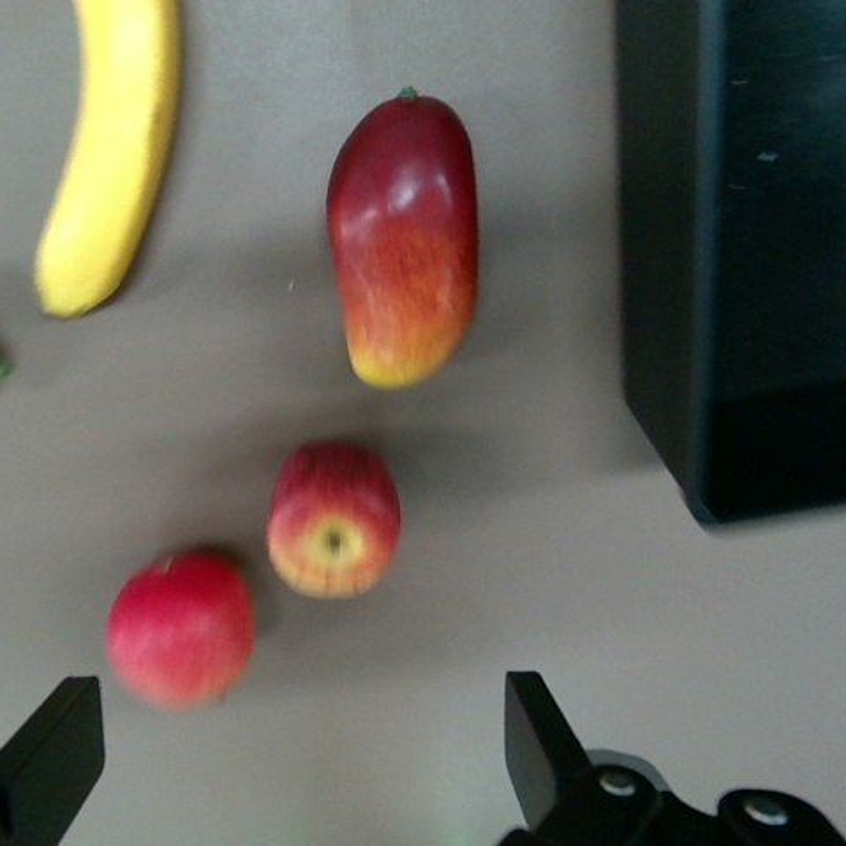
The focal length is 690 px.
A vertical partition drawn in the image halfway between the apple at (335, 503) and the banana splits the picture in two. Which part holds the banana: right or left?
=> left
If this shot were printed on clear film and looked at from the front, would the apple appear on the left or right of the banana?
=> right
